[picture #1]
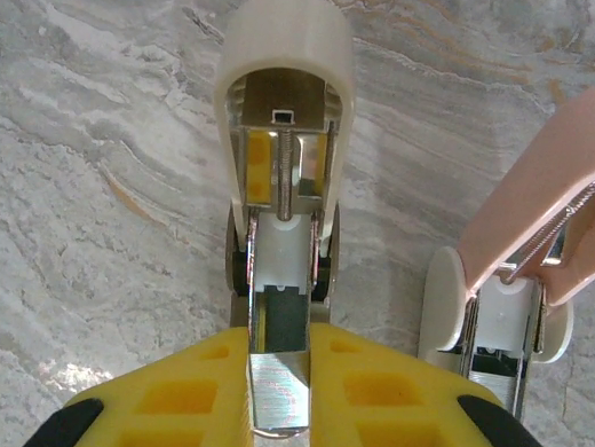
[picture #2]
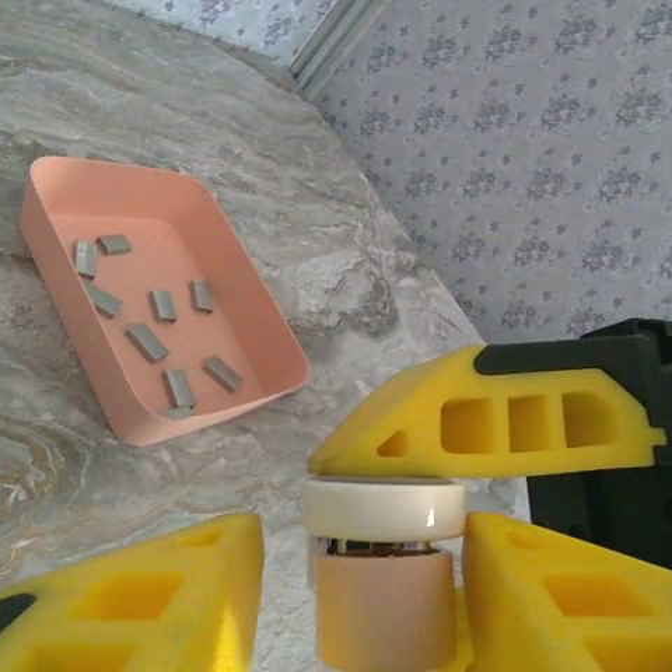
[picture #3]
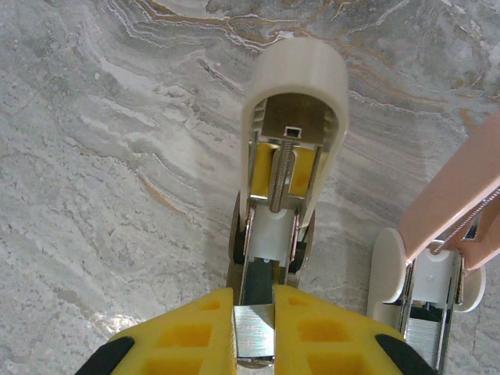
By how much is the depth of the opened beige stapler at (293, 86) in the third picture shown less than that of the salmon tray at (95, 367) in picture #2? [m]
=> 0.234 metres
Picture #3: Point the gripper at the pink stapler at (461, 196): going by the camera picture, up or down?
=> up
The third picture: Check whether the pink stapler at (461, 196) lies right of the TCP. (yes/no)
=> yes
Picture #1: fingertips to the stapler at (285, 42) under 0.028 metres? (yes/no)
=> no
